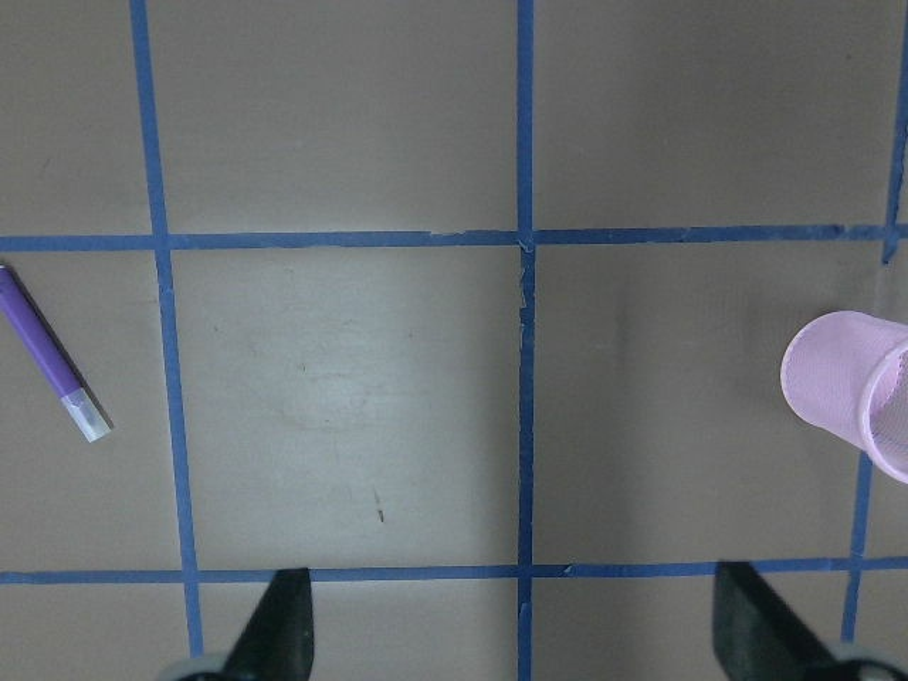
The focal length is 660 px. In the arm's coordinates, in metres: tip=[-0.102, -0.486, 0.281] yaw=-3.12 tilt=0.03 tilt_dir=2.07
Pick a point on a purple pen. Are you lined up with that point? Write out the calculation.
Purple pen: at (17, 308)
Where the gripper would land: (472, 367)
Error right in the image ~ -0.298 m
Error up in the image ~ 0.048 m
Image right, in the arm's axes = (cos(yaw), sin(yaw)) = (cos(-3.12), sin(-3.12)) = (-1.000, -0.022)
Image up, in the arm's axes = (-sin(yaw), cos(yaw)) = (0.022, -1.000)
Move = error right * image right + error up * image up = -0.298 * (-1.000, -0.022) + 0.048 * (0.022, -1.000) = (0.299, -0.041) m
New position = tip + move = (-0.102, -0.486) + (0.299, -0.041) = (0.197, -0.527) m
Distance to move = sqrt(0.299**2 + (-0.041)**2) = 0.302 m
Lined up (within 0.02 m)? 0.302 >= 0.02, so no
